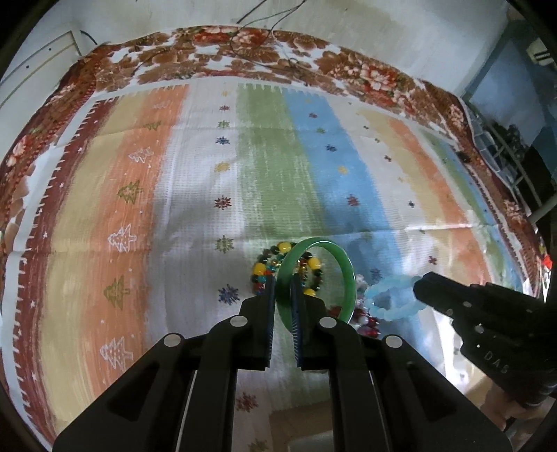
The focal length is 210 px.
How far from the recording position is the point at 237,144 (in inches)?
12.45

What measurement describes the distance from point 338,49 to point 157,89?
690 mm

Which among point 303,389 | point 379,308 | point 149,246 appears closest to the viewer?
point 303,389

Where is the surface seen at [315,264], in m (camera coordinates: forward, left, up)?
(0.248, -0.040, -0.041)

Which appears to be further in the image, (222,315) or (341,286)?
(341,286)

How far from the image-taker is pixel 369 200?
0.324m

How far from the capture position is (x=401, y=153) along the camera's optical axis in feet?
1.443

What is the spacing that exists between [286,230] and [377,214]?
0.155 m

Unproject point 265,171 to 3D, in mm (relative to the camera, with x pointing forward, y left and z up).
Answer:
(302, 24, 85)

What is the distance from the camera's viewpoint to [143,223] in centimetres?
22.0

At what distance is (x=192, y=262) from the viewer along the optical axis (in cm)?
21.6

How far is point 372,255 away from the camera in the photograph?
10.88 inches

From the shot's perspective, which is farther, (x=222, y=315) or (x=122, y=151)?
(x=122, y=151)

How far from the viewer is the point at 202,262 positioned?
0.219 meters

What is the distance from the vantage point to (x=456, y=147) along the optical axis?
669 mm

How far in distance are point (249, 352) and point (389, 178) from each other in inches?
15.61

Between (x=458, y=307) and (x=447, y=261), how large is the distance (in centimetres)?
28.8

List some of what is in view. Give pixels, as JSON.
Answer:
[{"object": "green bangle", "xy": [343, 268]}, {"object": "dark rack", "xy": [508, 143]}]
